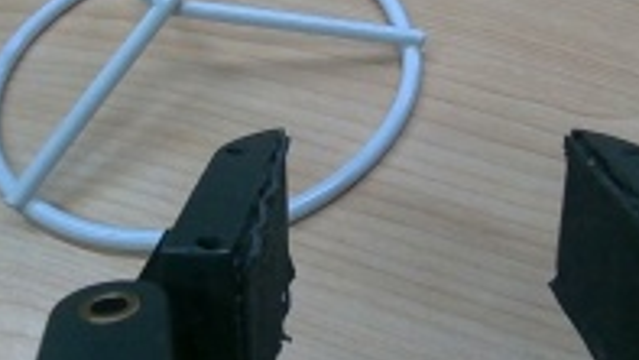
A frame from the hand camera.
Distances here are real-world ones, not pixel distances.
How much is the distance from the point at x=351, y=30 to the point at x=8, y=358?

0.128 m

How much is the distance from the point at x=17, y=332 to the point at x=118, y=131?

0.064 m

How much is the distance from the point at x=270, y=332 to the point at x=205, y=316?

0.014 m

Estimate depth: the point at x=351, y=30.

0.215 m

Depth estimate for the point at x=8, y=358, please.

0.168 m

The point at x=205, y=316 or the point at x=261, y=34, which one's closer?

The point at x=205, y=316

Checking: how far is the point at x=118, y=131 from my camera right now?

0.210 m

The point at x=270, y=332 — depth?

0.088 m

